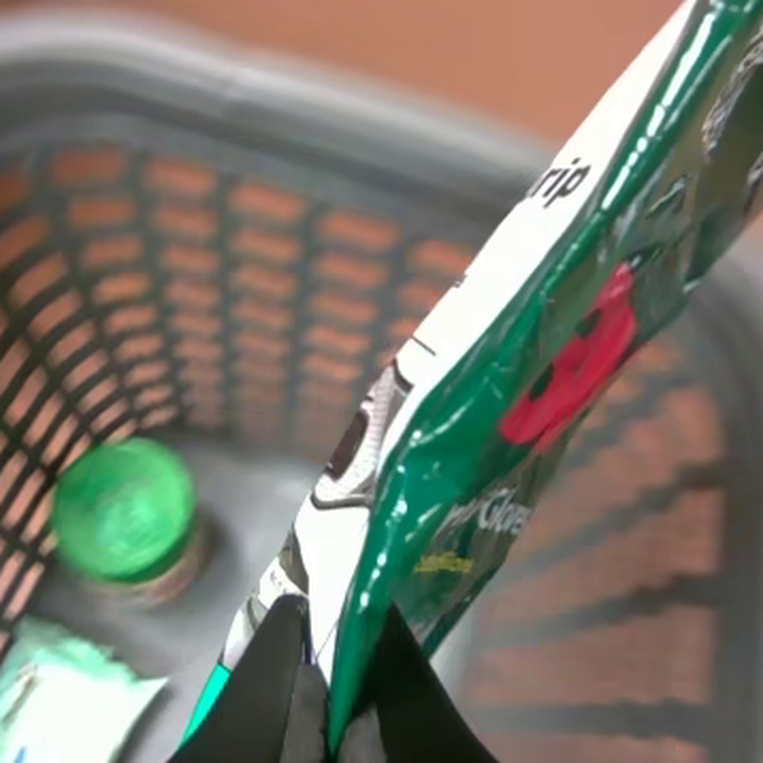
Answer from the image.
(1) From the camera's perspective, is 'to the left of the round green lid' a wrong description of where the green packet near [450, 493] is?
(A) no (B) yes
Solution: B
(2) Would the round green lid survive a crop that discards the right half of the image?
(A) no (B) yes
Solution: B
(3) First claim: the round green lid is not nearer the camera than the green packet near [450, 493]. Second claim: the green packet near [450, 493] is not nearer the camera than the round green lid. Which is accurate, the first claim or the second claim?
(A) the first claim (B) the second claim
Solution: A
